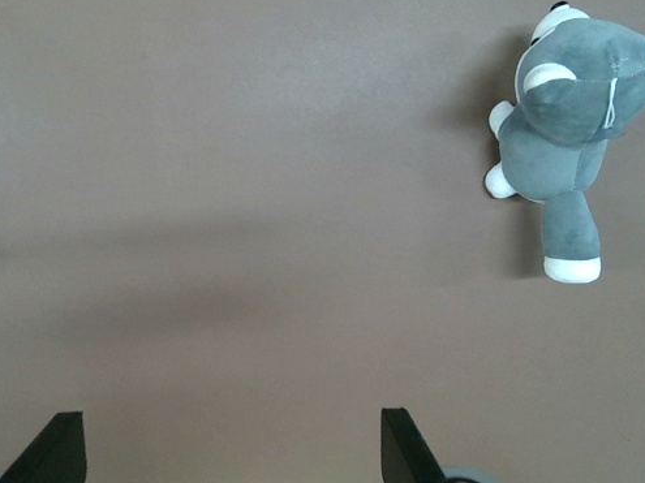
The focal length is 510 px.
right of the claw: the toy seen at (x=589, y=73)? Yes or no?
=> Yes
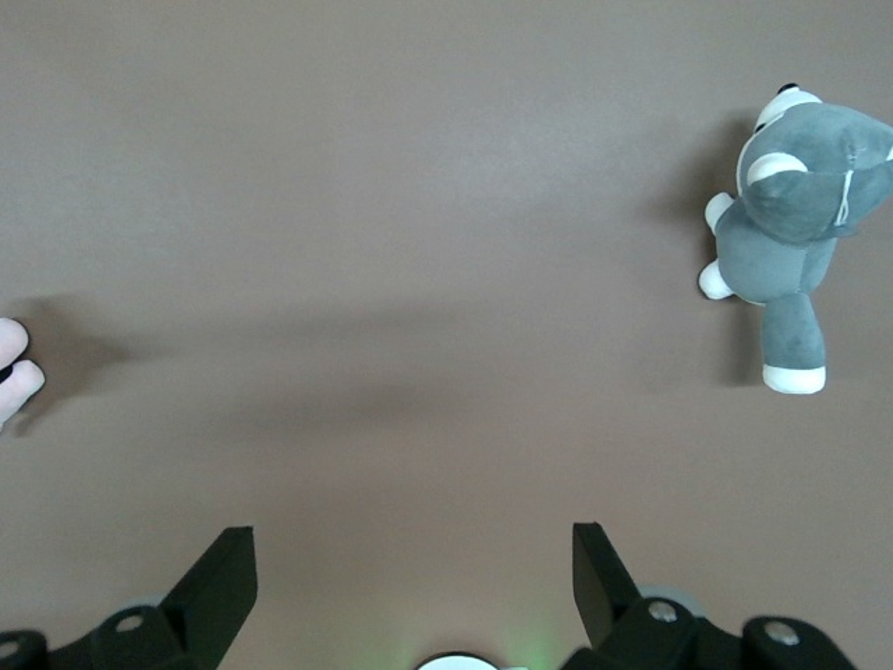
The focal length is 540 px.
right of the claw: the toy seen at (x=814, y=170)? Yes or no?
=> Yes
